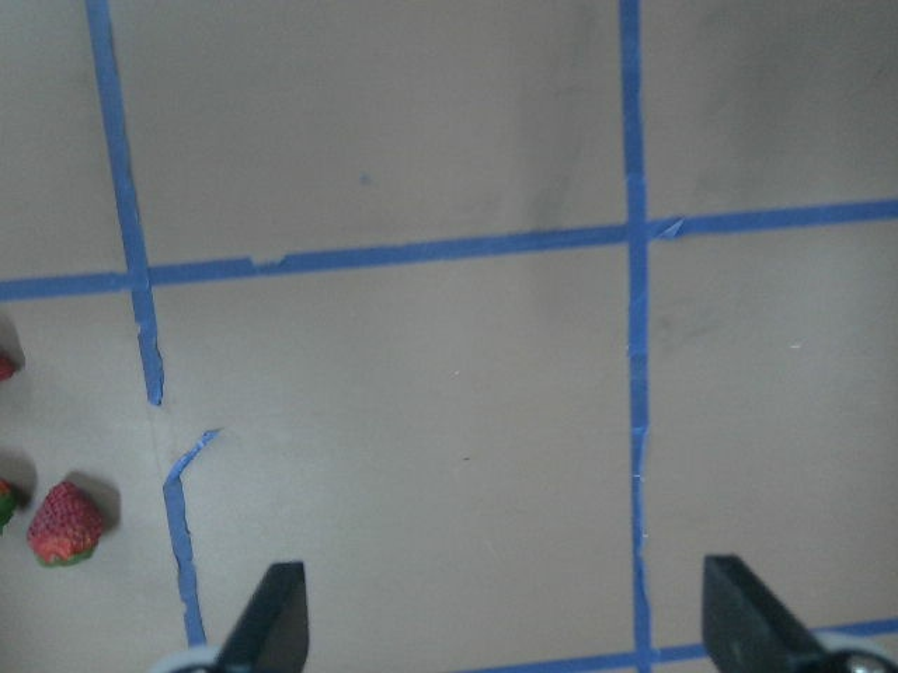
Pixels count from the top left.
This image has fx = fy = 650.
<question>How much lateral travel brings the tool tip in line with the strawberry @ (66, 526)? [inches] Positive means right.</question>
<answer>-7.7</answer>
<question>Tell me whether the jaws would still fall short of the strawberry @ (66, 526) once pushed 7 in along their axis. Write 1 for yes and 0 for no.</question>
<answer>0</answer>
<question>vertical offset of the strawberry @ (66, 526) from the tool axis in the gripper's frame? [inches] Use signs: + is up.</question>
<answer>-1.8</answer>
